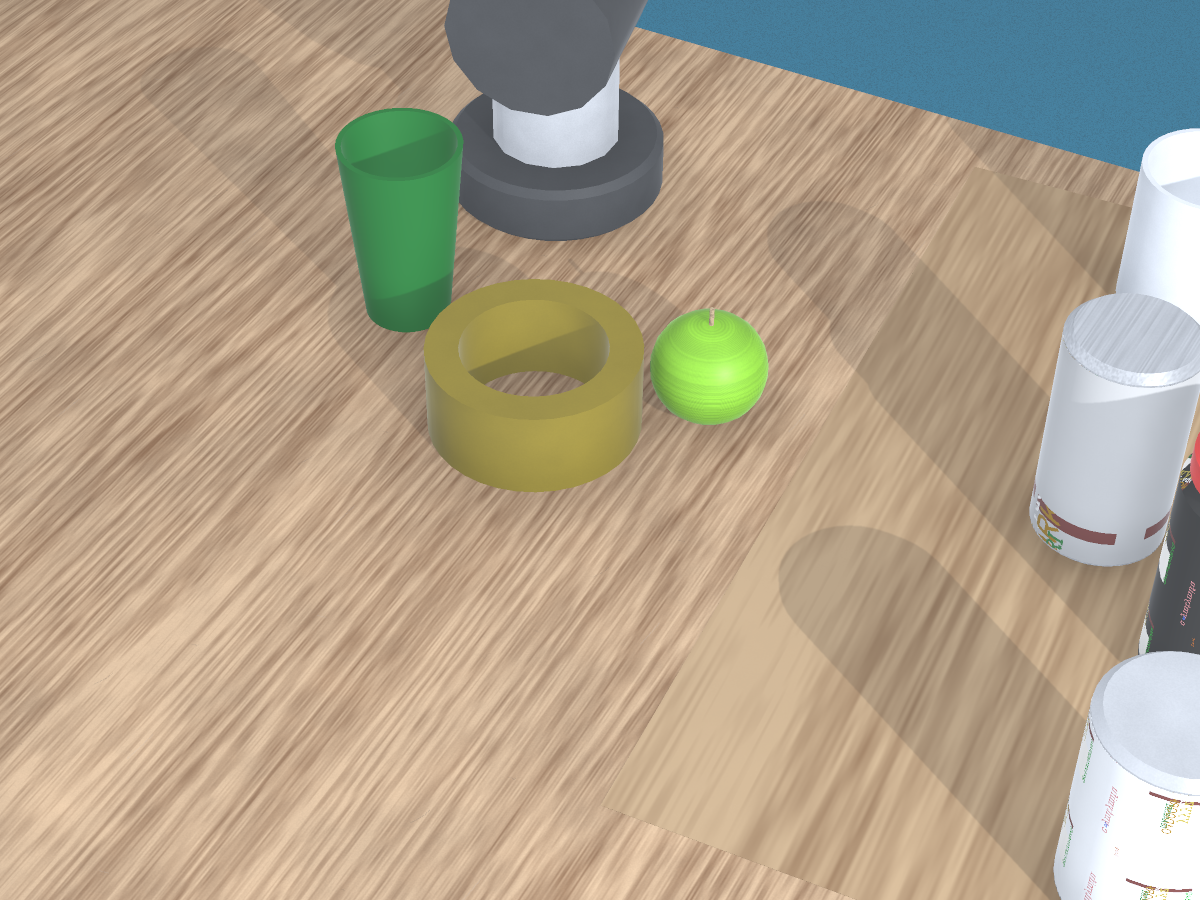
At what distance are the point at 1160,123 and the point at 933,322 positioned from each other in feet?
4.517

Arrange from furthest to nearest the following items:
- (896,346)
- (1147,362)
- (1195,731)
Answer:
(896,346)
(1147,362)
(1195,731)

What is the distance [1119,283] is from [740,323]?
0.773 feet

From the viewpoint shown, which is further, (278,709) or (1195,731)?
(278,709)

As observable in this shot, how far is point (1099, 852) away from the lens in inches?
35.91

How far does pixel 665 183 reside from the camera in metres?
1.336

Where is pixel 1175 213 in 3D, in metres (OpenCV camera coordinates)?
(0.298, -0.123, 1.187)

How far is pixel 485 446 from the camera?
3.696 feet

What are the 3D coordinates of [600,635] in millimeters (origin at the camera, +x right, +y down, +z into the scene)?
(0, 87, 1068)

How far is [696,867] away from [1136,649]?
0.244 m

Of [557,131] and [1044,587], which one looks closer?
[1044,587]

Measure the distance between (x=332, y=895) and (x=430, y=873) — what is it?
42 millimetres

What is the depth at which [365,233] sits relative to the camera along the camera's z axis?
118.8cm

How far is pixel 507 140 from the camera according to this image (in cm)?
128.9

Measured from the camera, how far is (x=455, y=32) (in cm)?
122.4

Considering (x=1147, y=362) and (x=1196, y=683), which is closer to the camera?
(x=1196, y=683)

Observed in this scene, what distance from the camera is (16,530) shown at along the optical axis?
111.6cm

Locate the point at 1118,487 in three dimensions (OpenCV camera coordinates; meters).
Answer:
(0.241, 0.017, 1.065)

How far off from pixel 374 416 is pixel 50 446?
0.164m

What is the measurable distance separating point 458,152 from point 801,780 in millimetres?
377

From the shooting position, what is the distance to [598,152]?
1291mm

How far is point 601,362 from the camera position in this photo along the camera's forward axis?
1.177m

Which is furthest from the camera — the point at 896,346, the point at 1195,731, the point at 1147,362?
the point at 896,346
